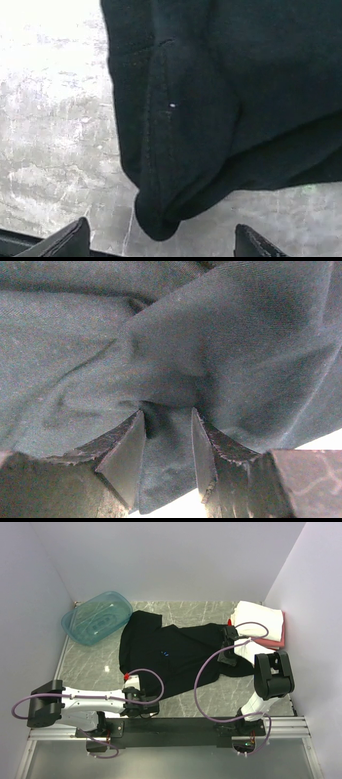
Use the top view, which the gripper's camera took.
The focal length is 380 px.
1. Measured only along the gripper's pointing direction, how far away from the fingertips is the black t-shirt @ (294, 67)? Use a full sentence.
To be level with the black t-shirt @ (294, 67), the gripper must still advance 4.2 cm.
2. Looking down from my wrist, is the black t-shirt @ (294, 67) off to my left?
no
